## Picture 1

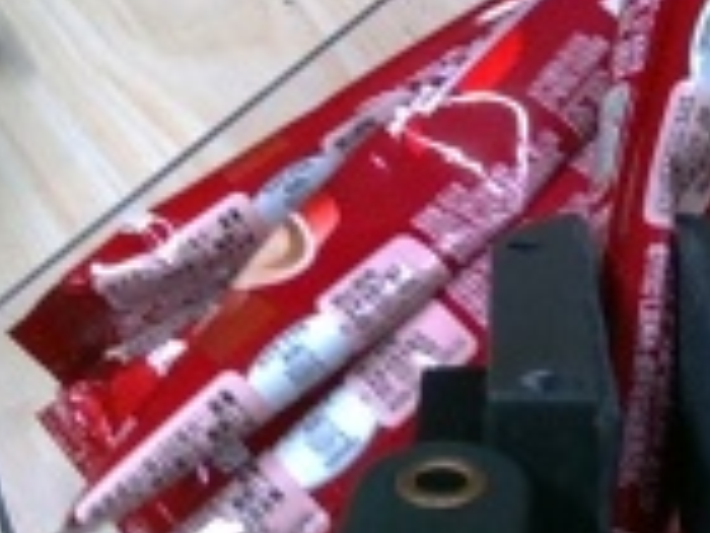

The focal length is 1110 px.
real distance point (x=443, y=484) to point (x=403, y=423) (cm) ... 8
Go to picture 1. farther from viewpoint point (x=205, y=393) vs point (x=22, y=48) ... point (x=22, y=48)
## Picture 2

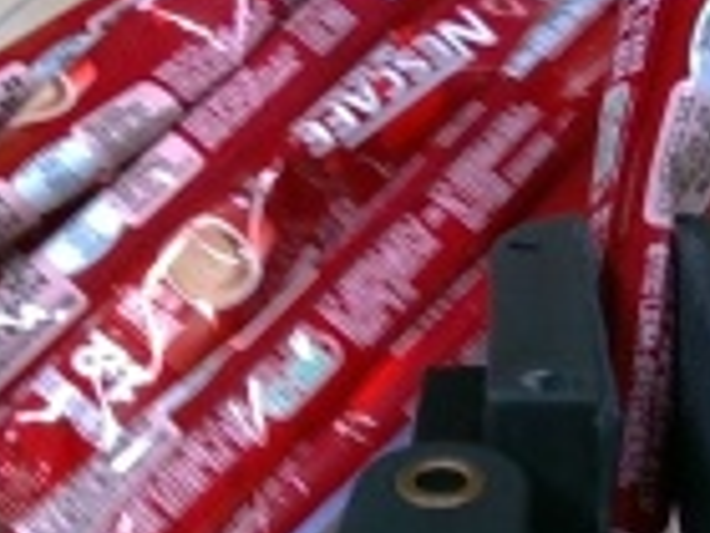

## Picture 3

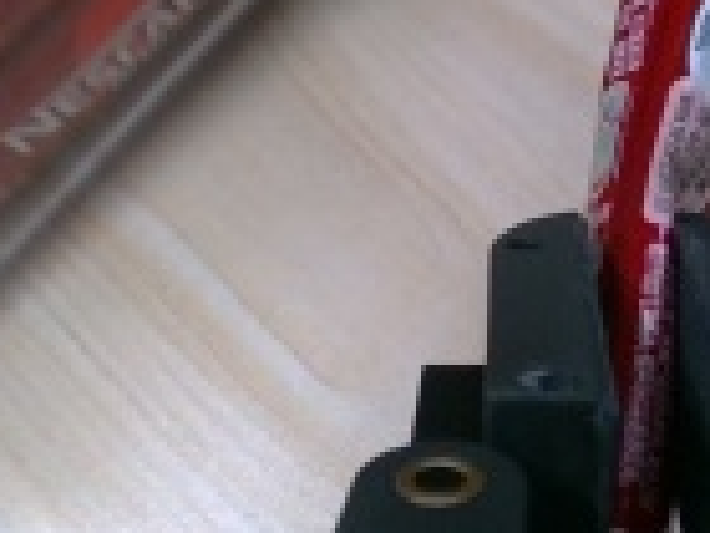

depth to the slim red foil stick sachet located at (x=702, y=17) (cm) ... 9
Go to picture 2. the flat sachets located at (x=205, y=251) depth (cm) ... 18
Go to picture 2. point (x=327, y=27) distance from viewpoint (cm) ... 20
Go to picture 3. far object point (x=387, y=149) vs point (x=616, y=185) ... point (x=387, y=149)
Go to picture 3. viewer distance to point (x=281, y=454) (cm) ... 15
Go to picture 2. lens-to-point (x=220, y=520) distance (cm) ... 15
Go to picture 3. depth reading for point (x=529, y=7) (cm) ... 17
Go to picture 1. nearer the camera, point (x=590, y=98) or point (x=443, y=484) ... point (x=443, y=484)
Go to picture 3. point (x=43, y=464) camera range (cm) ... 16
